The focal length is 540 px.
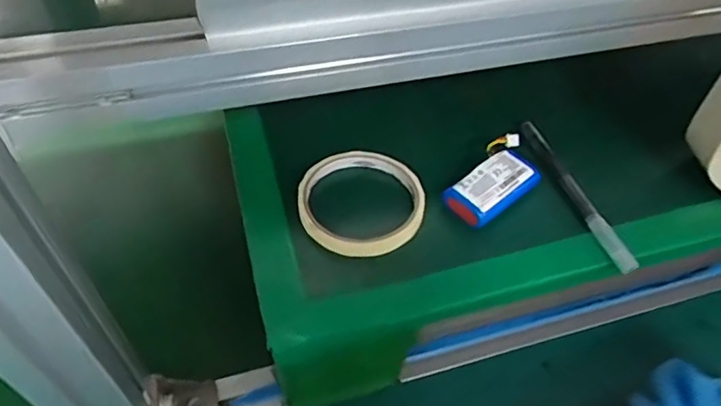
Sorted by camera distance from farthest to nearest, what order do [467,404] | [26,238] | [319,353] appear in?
[467,404]
[319,353]
[26,238]

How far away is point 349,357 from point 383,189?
12.9cm

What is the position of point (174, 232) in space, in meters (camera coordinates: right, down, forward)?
(-0.190, 0.030, 0.555)

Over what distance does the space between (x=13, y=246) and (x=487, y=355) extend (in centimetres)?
34.5

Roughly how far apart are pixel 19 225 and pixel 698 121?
47.4 centimetres

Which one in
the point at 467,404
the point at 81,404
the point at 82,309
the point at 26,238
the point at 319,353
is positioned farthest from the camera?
the point at 467,404

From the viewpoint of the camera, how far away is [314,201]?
44.9cm

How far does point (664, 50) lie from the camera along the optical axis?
1.359 ft

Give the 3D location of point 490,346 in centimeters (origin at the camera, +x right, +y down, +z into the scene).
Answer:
(10.4, 11.5, 43.5)

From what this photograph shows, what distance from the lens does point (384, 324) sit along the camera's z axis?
33.7cm

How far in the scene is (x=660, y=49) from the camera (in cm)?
41.7

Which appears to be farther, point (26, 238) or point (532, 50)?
point (532, 50)

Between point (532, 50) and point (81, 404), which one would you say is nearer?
point (81, 404)

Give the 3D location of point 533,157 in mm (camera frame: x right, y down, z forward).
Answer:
(139, -36, 436)

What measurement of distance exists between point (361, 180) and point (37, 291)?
25.5 centimetres

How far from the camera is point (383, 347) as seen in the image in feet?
1.225

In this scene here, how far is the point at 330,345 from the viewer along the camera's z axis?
333 mm

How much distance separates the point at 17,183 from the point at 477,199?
269mm

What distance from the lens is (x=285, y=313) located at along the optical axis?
0.327 metres

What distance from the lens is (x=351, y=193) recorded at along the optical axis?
433mm

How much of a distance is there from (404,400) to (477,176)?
17.3 cm

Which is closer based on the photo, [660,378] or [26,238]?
[26,238]

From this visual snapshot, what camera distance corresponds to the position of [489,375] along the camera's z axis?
1.393 feet
